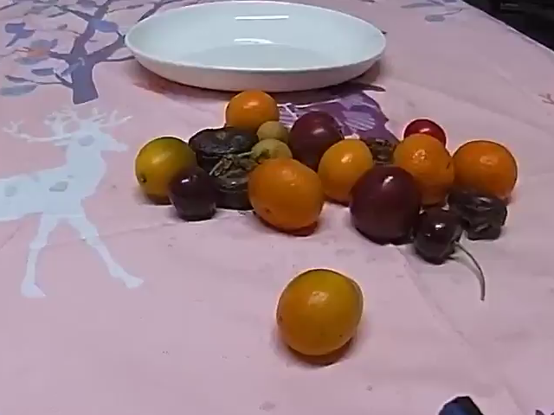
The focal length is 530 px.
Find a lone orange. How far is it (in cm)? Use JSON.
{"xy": [318, 313], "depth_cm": 21.2}
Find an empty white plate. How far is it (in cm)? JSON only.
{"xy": [257, 43], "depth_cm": 54.0}
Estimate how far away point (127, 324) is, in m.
0.25
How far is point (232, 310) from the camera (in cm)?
25.1
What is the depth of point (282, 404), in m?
0.20
